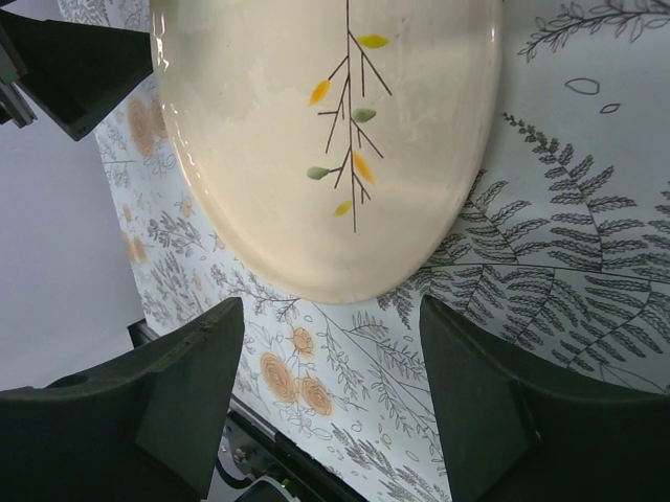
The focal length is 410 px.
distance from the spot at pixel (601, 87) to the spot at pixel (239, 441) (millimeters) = 374
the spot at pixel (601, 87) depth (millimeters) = 108
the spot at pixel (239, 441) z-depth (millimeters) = 371
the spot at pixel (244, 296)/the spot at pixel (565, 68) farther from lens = spot at pixel (244, 296)
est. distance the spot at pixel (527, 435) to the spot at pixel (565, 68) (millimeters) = 98
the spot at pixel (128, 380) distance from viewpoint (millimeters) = 75
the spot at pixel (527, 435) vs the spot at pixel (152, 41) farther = spot at pixel (152, 41)
